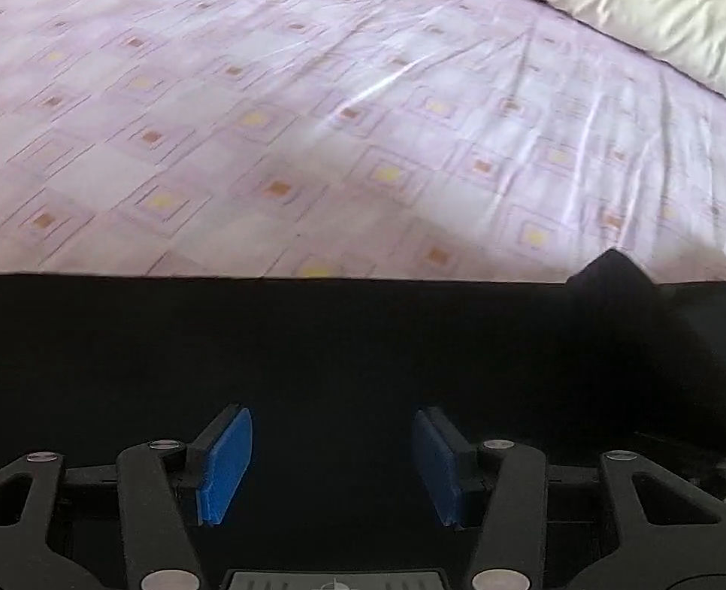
[request] What distance separates the lilac patterned bed sheet near [264, 90] from the camera?
[reply] 338 mm
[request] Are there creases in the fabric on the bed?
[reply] Yes, there are creases.
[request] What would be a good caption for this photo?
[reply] A robot gripper waits with its jaws open in front of a bed covered in a patterned sheet.
[request] What's the depth to point [31, 146]?
[reply] 274 mm
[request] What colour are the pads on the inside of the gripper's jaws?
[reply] Blue.
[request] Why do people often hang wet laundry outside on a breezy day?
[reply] Moving air carries moisture away, so the laundry dries faster.
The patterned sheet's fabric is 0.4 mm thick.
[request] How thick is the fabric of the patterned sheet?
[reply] The sheet's fabric is 0.4 mm thick.
